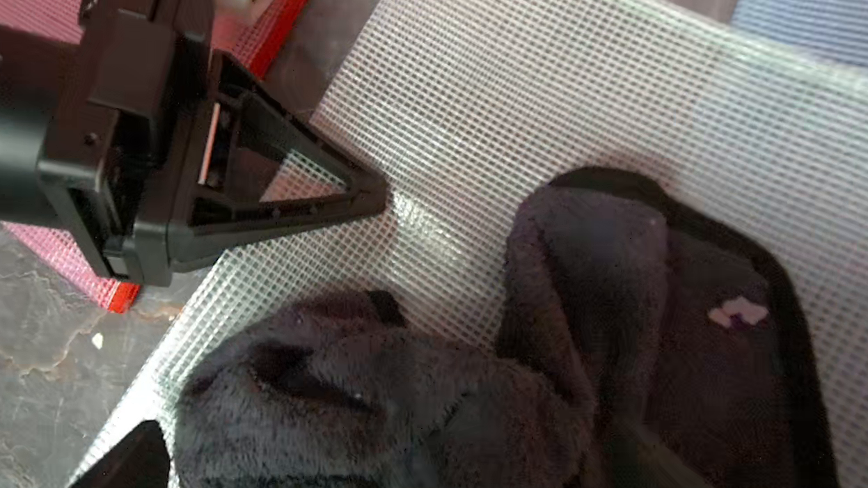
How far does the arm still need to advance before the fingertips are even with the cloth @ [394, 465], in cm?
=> 2.5 cm
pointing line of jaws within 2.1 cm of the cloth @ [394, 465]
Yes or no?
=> No
